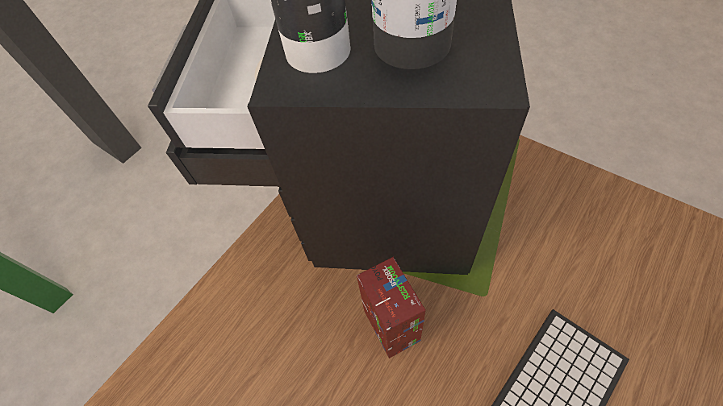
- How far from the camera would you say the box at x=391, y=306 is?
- Approx. 584 mm.
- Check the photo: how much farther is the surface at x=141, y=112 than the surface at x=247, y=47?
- Approx. 1378 mm.
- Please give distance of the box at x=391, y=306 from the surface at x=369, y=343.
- Approx. 174 mm.
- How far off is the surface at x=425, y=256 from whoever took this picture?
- Approx. 725 mm.
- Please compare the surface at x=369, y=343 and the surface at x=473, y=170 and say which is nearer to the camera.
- The surface at x=473, y=170.
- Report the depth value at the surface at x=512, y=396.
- Approx. 649 mm.
